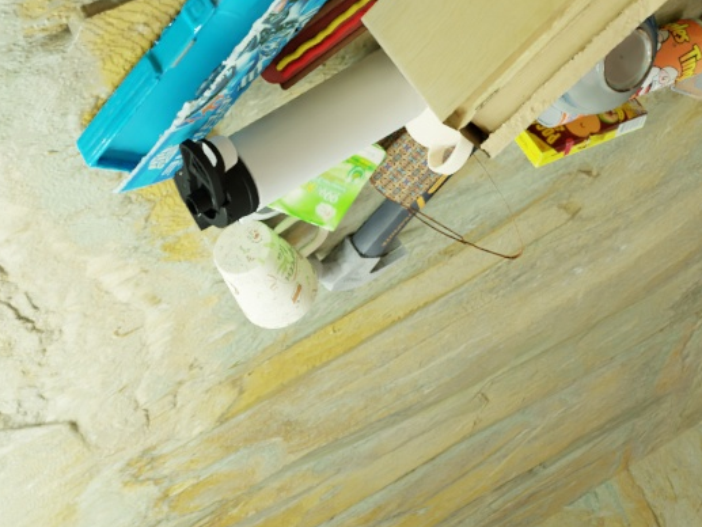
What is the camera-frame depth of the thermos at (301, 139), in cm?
102.0
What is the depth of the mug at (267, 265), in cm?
119.9
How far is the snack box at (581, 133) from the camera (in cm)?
134.1
